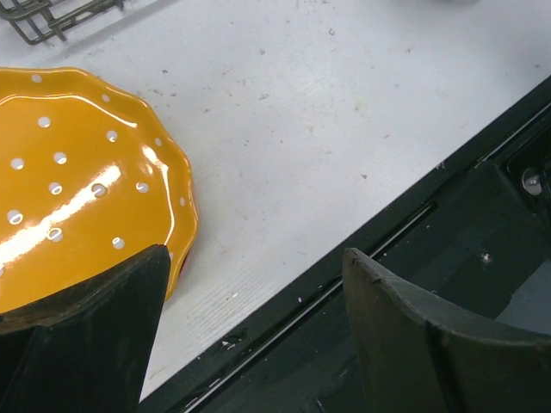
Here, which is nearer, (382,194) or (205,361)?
(205,361)

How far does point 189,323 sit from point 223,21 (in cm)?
27.7

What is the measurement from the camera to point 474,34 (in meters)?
0.426

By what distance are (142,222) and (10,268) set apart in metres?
0.089

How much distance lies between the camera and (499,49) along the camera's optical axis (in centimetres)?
43.3

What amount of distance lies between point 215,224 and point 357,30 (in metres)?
0.248

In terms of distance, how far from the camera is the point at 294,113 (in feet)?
1.181

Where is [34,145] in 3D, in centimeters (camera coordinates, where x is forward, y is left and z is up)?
(25.3, 16.7, 4.2)

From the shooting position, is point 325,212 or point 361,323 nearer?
point 361,323

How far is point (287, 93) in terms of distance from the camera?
0.360 meters

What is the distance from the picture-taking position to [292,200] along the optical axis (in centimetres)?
35.1

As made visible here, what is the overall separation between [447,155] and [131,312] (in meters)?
0.380

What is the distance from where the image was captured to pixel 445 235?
1.280ft

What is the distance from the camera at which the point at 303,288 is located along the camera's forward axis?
34.8 centimetres

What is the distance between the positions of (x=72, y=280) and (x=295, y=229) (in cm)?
18.8

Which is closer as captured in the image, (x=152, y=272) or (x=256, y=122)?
(x=152, y=272)

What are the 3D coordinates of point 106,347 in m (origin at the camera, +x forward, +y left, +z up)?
(0.092, 0.043, -0.036)

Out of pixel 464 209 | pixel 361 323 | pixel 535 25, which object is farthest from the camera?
pixel 535 25

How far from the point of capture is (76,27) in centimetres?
31.6

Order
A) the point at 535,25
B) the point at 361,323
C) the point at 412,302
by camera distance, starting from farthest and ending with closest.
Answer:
the point at 535,25
the point at 361,323
the point at 412,302

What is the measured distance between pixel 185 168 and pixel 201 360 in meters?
0.167

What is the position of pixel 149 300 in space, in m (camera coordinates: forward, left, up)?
(0.124, 0.043, -0.032)

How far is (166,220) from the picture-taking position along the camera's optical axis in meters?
0.275
